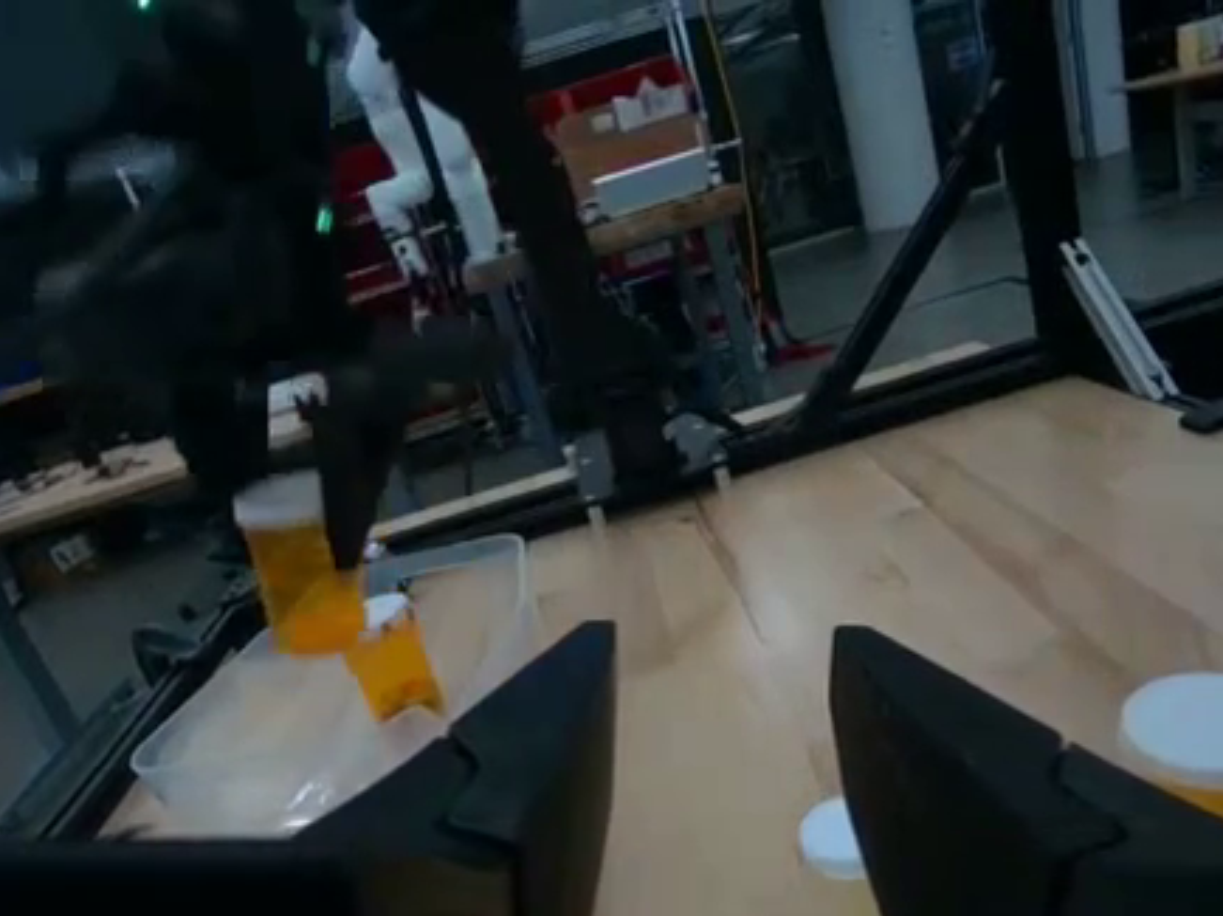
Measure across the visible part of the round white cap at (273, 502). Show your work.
Real span ≈ 3.4 cm
Edges: (236, 507), (320, 496)
Span in pixels = √((320 - 236)² + (507 - 496)²) = 85 px
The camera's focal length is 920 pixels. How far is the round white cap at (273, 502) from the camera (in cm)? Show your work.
Distance = focal length · real span / span in pixels = 920 · 3.4 / 85 = 36.8 cm
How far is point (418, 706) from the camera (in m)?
0.522
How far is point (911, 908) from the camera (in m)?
0.082
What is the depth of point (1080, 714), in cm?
38.1
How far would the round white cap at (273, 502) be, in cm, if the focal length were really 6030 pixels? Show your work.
Distance = focal length · real span / span in pixels = 6030 · 3.4 / 85 = 241.2 cm
